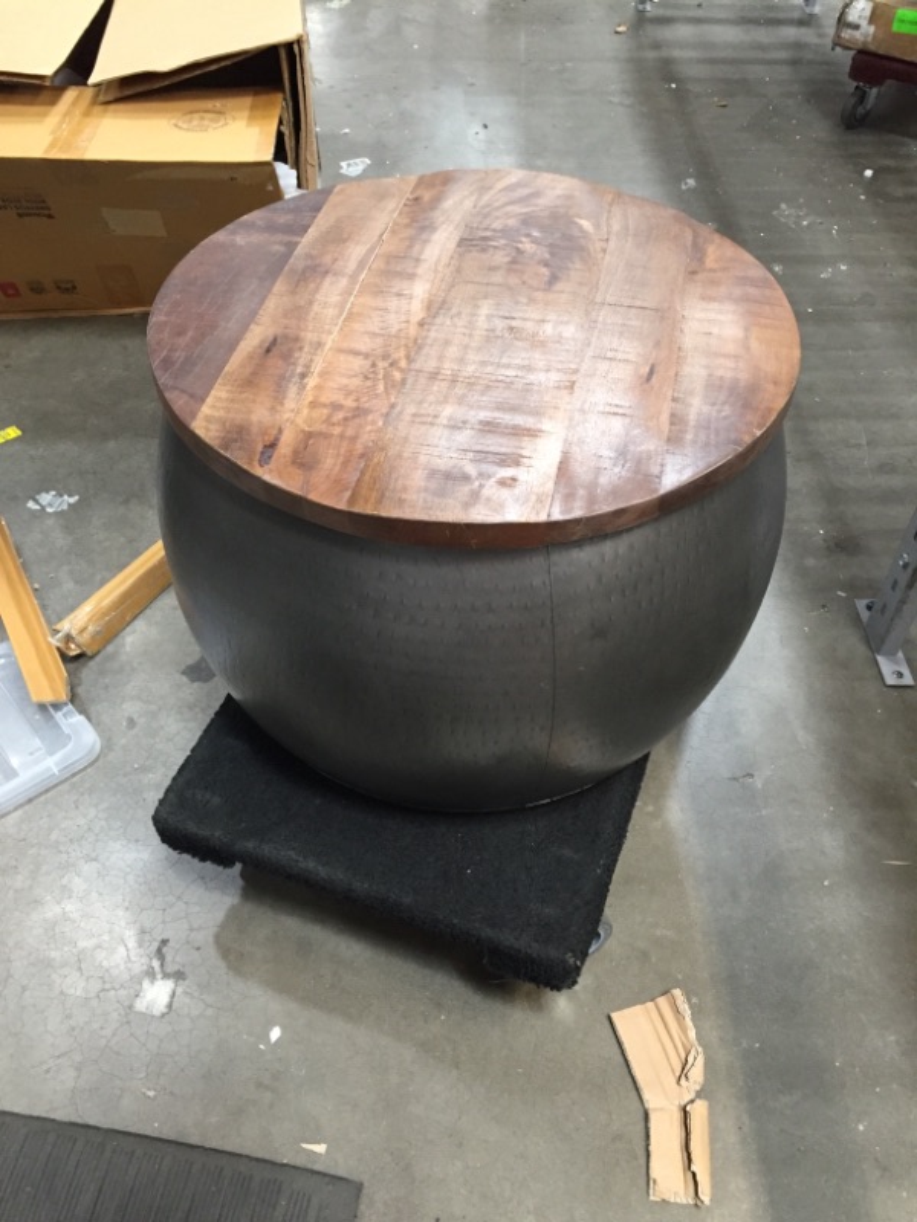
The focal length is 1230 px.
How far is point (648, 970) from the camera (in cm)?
126.1
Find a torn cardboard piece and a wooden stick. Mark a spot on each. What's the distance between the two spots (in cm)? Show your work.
Torn cardboard piece: pixel (670, 1095), depth: about 117.8 cm
Wooden stick: pixel (113, 605), depth: about 152.3 cm
Offset in the image plane: about 78.6 cm
Depth offset = 152.3 - 117.8 = 34.5 cm
Distance = sqrt(offset in the image plane^2 + depth offset^2) = sqrt(78.6^2 + 34.5^2) = 85.8 cm
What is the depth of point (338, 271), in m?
1.129
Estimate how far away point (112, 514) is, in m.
1.693
